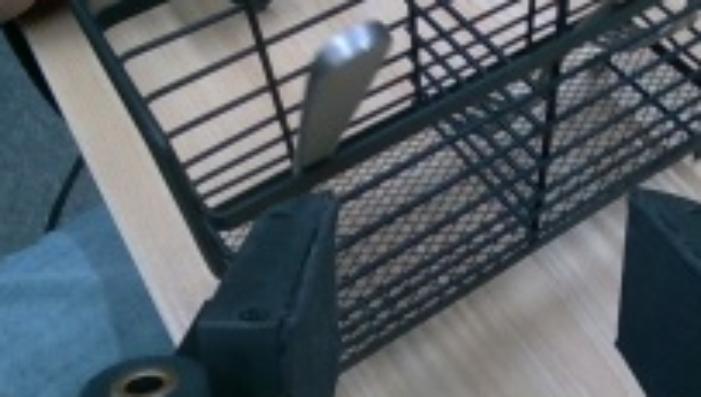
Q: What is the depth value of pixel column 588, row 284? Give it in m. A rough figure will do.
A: Around 0.28 meters.
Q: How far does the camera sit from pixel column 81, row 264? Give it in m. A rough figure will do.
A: Around 0.36 meters.
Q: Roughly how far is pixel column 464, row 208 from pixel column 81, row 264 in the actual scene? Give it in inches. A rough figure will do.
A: Around 7 inches.
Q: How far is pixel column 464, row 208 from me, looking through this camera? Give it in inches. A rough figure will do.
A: Around 12 inches.
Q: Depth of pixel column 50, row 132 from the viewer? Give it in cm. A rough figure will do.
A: Around 129 centimeters.
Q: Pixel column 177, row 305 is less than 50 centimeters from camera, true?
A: Yes.
